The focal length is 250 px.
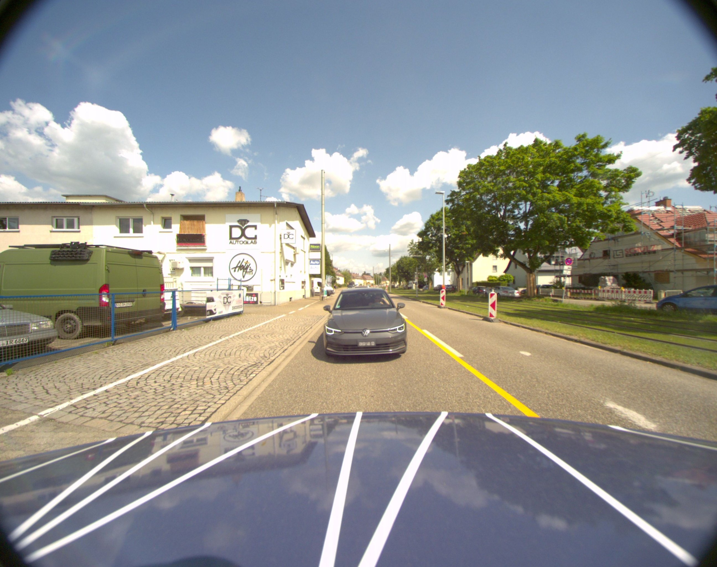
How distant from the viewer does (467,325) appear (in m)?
9.86

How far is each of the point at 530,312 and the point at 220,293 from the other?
16.3 metres

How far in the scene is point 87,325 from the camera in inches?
259

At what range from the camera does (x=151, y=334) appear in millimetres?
7214

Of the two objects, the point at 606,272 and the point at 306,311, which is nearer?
the point at 306,311

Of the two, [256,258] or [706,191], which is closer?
[706,191]

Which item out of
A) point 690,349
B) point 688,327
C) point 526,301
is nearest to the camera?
point 690,349

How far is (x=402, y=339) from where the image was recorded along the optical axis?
5.00 metres

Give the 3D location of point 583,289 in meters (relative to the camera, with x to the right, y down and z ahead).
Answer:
(27.42, 0.41, 30.88)

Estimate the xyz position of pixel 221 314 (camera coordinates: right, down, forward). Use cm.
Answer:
(-584, 120, 1061)

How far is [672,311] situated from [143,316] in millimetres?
22007

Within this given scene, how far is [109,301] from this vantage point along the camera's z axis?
5911mm

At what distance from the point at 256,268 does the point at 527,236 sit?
2171 centimetres

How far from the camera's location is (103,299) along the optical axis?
674 cm

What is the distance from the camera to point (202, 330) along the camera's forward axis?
8883 millimetres

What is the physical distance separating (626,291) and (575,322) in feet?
57.8

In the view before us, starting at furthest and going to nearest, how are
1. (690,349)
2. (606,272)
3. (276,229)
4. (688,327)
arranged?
(606,272)
(276,229)
(688,327)
(690,349)

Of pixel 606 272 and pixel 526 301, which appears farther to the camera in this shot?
pixel 606 272

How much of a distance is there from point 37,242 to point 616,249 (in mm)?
52207

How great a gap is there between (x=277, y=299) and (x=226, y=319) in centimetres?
627

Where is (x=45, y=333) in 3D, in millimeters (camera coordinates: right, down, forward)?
(-6574, 981, 5269)

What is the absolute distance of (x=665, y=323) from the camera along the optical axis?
10506 mm

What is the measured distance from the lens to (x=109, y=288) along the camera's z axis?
6.86 m
